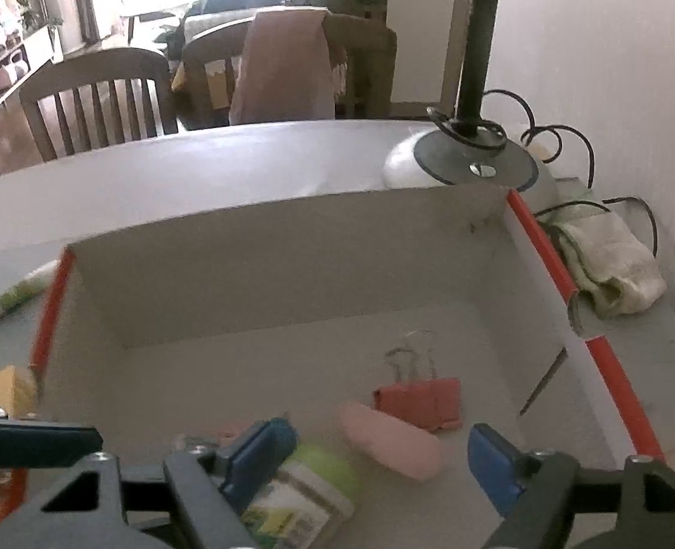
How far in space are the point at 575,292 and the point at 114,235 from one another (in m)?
0.250

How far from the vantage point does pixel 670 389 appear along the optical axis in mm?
266

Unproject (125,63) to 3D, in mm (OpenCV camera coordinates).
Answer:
(-455, -459, 799)

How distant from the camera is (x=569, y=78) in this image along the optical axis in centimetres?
53.0

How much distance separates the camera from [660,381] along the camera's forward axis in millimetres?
271

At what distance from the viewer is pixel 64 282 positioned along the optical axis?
21.5 centimetres

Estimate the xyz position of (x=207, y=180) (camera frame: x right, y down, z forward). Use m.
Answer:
(-0.135, -0.100, 0.447)

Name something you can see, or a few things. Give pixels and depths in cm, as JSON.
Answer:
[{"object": "green-lidded jar", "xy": [303, 494], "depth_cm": 19.2}, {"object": "open red-edged cardboard box", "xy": [288, 261], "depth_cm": 27.2}, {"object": "pink binder clip", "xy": [422, 401], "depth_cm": 24.7}, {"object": "cloth", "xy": [610, 267], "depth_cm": 33.3}]

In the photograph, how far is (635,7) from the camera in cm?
35.9

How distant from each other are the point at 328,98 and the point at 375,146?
503mm

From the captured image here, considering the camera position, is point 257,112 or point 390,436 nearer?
point 390,436

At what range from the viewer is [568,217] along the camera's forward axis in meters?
0.377

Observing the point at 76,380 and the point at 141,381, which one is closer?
the point at 76,380

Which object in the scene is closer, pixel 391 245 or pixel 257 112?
pixel 391 245

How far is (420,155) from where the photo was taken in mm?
416

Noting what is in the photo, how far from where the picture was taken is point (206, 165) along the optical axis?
468 mm

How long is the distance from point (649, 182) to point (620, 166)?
0.187ft

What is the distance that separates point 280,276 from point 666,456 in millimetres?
296
